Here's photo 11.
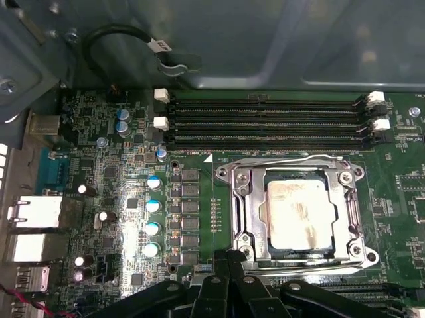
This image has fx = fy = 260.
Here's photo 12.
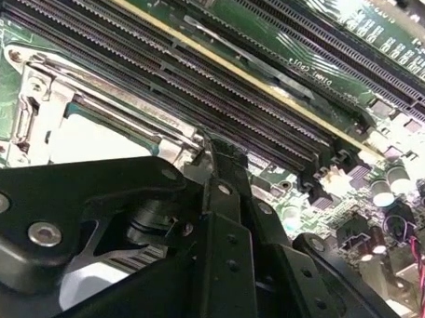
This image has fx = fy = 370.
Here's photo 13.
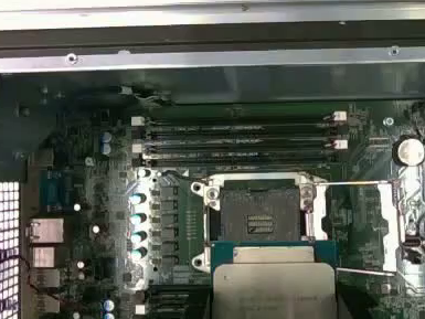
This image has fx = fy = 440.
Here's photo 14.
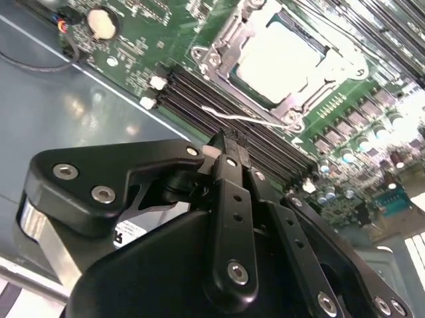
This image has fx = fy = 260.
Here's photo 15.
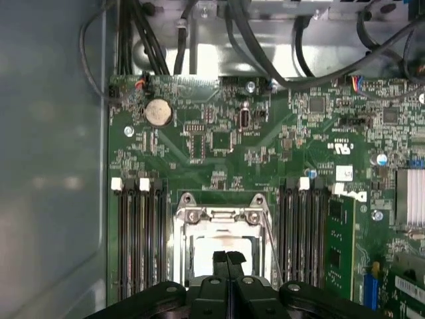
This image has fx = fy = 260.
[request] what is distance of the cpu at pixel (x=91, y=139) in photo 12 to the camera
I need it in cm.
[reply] 15.9
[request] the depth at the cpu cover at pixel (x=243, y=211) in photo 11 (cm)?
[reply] 16.7
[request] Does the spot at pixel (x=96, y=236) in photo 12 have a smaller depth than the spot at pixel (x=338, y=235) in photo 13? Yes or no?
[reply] yes
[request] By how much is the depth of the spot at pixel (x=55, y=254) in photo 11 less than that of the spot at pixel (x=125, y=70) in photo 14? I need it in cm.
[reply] 6.1
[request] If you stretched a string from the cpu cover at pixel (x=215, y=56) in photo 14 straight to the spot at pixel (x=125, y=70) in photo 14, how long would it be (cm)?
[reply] 7.6
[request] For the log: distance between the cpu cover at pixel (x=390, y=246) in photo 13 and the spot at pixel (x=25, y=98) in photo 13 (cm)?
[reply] 24.1
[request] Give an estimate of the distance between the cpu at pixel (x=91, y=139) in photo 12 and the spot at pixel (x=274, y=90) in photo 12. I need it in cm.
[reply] 8.0
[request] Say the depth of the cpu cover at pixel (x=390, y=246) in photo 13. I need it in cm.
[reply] 27.6
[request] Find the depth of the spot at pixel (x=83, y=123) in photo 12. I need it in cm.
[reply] 15.5
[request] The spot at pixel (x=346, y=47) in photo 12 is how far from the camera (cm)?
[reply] 11.8
